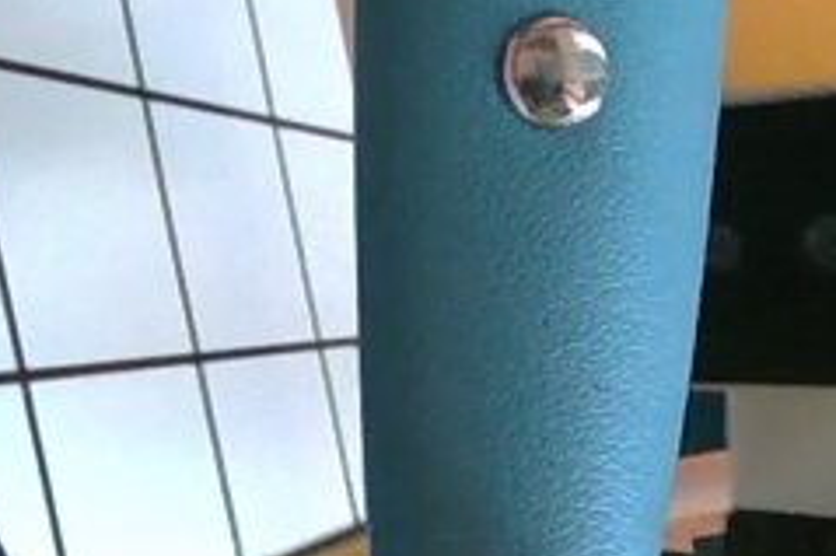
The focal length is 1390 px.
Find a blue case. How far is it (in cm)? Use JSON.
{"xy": [533, 271], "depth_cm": 8.4}
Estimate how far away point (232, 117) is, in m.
0.574
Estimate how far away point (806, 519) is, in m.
0.196
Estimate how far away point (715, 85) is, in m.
0.090
